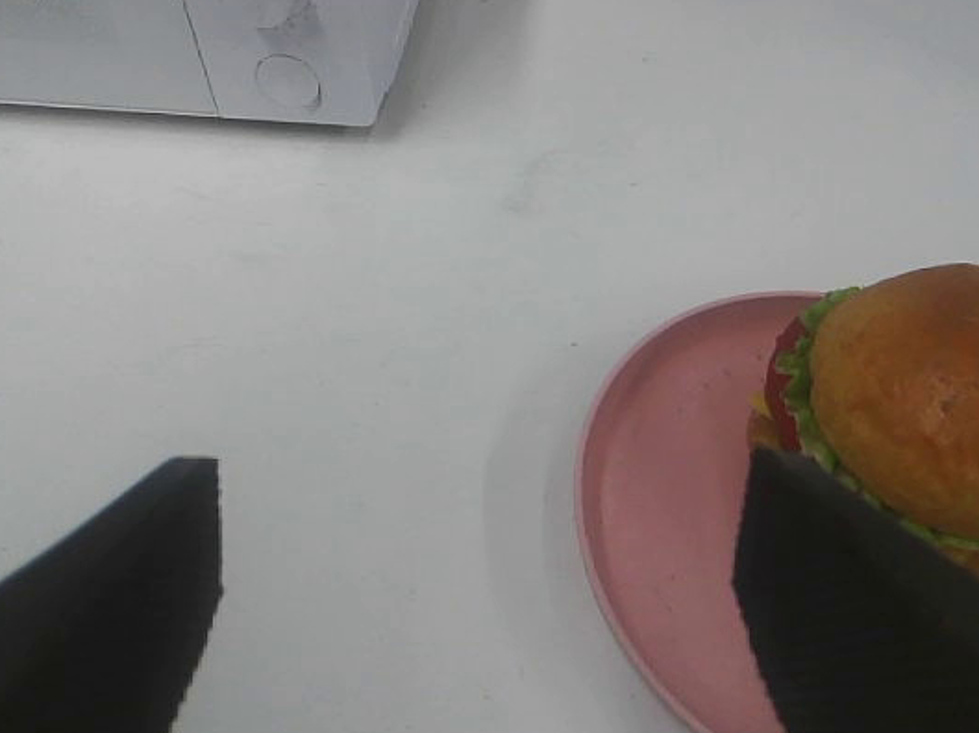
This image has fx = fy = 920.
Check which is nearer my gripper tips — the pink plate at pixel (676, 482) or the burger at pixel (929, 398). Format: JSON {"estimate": "burger"}
